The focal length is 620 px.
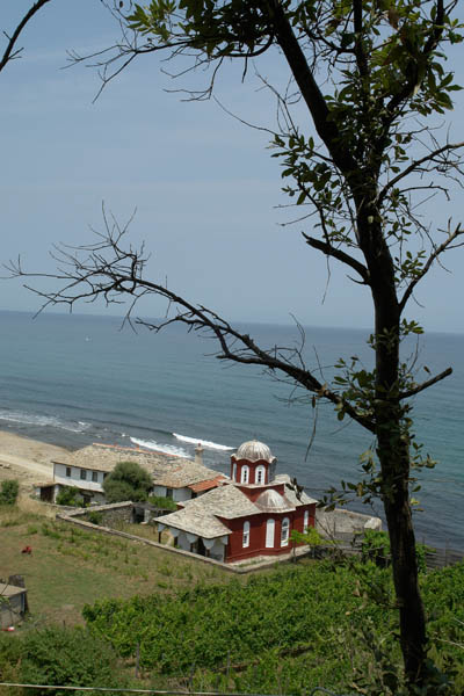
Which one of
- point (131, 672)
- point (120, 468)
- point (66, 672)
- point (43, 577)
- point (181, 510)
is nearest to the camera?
point (66, 672)

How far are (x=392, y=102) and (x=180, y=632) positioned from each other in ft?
59.0

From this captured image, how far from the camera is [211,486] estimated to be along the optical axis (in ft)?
135

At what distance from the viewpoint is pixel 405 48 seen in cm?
294

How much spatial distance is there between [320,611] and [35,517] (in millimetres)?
18256

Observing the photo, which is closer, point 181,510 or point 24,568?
point 24,568

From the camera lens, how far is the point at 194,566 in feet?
94.3

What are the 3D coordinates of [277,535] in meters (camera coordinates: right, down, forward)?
(2.41, 9.84, 32.81)

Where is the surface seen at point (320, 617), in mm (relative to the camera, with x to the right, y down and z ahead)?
(2871, 8726, 20219)

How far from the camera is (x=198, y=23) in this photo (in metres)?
3.33

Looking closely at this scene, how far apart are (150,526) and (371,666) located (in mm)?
33870

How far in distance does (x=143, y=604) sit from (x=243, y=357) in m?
19.2

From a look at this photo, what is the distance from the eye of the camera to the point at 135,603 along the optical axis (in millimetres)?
20297

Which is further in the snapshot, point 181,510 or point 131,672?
point 181,510

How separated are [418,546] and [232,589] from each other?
34.3 ft

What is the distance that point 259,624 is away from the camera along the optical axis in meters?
19.4

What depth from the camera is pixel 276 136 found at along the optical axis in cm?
323

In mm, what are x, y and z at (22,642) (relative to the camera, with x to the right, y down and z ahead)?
(-4995, 7015, 14906)

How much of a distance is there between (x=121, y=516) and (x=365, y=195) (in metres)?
35.7

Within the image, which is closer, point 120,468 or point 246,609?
point 246,609

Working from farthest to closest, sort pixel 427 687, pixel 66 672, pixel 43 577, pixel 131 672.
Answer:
1. pixel 43 577
2. pixel 131 672
3. pixel 66 672
4. pixel 427 687

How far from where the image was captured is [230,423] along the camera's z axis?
2955 inches

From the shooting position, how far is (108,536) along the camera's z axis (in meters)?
31.9
